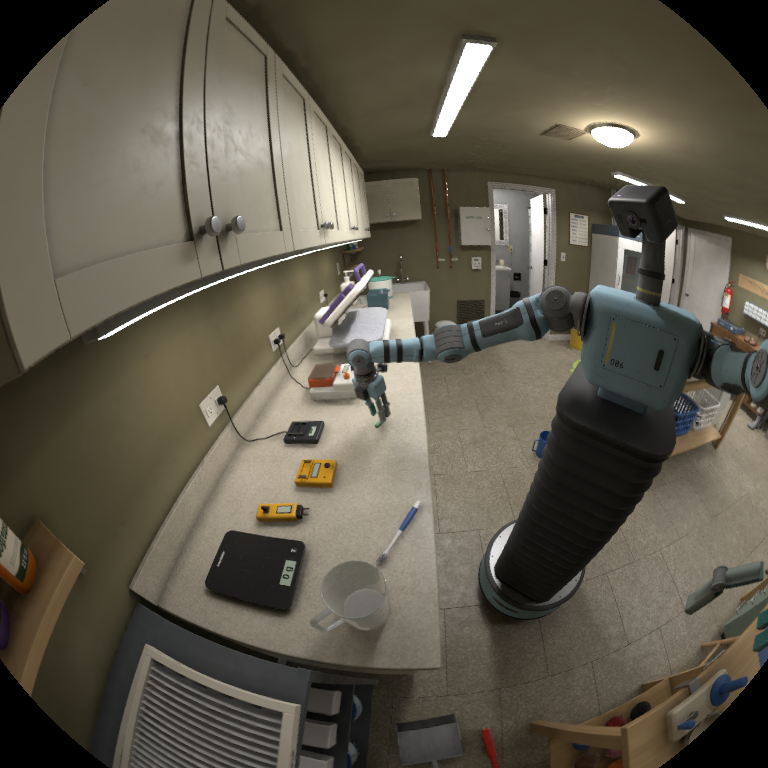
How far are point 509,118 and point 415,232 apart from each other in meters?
1.991

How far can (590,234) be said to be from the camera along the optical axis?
2.729 meters

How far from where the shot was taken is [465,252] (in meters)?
3.085

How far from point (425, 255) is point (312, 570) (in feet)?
10.952

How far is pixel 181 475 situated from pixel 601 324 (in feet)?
3.482

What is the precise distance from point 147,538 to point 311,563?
402mm

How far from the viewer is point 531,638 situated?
80.2 cm

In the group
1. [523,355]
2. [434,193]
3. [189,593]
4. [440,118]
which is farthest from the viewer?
[523,355]

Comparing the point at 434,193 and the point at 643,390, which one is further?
the point at 434,193

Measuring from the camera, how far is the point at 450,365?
3165 mm

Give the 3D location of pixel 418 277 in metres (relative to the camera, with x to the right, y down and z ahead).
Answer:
(0.420, -1.298, 3.288)

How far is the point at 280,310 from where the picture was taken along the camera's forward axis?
129.3cm

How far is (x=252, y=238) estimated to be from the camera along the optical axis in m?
0.445

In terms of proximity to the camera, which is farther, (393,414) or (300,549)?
(393,414)

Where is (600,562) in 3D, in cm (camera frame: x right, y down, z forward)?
(118.8, 98.0, 102.0)

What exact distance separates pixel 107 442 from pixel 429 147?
270.4 centimetres

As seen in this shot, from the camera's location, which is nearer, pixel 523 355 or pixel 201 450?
pixel 201 450

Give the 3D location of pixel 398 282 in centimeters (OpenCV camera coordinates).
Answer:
(17.8, -124.3, 333.5)

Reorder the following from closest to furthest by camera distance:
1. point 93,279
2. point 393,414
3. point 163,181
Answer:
point 93,279, point 163,181, point 393,414

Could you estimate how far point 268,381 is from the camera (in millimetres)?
1117

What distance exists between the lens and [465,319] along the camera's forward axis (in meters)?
3.521

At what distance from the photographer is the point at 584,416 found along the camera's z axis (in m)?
0.501

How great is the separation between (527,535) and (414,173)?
3.468 meters
